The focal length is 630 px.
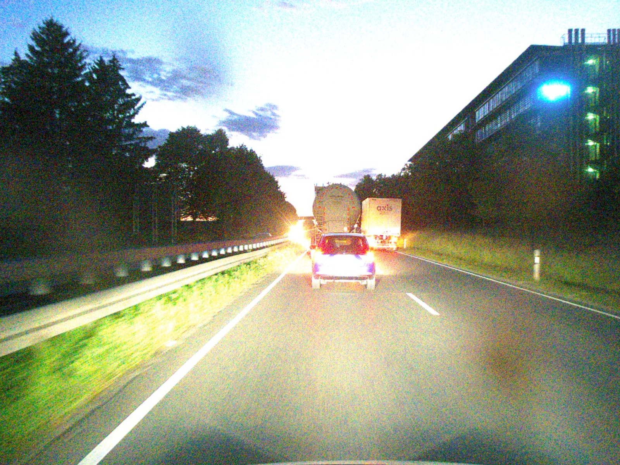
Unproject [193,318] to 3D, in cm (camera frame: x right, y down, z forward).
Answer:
(-180, 128, 985)

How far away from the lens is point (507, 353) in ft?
25.9

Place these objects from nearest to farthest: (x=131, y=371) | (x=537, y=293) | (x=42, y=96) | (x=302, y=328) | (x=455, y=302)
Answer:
(x=131, y=371) < (x=302, y=328) < (x=455, y=302) < (x=537, y=293) < (x=42, y=96)

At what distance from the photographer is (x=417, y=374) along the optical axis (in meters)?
6.71

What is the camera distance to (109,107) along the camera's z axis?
67.2 meters

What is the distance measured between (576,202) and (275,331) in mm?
38002

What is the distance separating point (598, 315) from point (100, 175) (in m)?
50.7

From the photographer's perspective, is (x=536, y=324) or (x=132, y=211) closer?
(x=536, y=324)

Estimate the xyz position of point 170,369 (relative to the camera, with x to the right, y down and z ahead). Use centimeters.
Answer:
(-152, 143, 694)

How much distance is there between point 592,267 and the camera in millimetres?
19623

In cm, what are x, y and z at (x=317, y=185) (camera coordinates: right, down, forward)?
(36, -224, 3137)

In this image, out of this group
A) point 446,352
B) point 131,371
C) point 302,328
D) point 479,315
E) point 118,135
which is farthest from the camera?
point 118,135

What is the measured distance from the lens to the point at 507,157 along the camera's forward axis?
53.6 metres

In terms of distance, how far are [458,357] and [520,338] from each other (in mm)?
1896

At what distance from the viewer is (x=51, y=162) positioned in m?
54.0

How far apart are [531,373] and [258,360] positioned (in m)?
3.09

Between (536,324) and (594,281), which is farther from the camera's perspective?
(594,281)

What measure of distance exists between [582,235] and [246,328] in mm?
34660

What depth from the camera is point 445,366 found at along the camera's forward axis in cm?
698

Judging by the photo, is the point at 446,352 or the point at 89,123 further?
the point at 89,123

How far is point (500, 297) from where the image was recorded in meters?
14.9

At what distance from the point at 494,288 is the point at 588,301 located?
3353 mm

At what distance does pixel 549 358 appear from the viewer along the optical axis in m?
7.61
